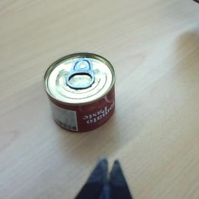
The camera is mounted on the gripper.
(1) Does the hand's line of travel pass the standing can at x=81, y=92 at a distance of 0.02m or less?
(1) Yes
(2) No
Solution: (2)
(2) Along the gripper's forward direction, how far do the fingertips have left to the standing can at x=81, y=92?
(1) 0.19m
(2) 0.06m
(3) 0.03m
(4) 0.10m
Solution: (4)
